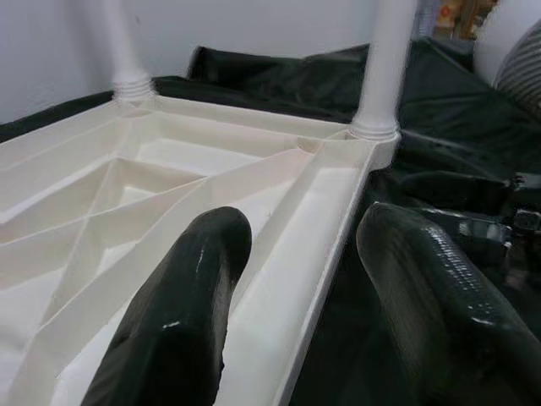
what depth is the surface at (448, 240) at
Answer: About 7.1 centimeters from the camera.
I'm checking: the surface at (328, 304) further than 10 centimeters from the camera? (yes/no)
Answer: yes
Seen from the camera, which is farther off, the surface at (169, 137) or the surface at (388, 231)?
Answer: The surface at (169, 137) is the more distant one.
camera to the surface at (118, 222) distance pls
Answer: Approximately 26.5 centimeters.
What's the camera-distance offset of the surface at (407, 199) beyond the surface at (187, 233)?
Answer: 22.9 centimeters, approximately.
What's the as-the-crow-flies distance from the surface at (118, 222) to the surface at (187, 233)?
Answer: My estimate is 21.3 centimeters.
